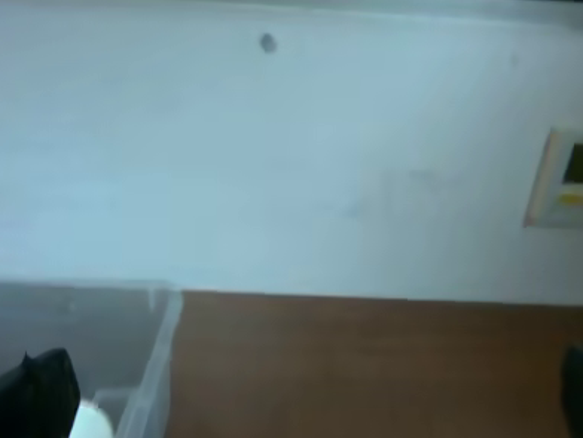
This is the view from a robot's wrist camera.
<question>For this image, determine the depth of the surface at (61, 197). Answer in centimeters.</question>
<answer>60.7 cm</answer>
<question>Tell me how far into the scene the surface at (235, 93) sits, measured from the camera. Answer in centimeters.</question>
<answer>54.5 cm</answer>
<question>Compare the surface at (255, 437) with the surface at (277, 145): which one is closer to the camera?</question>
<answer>the surface at (255, 437)</answer>
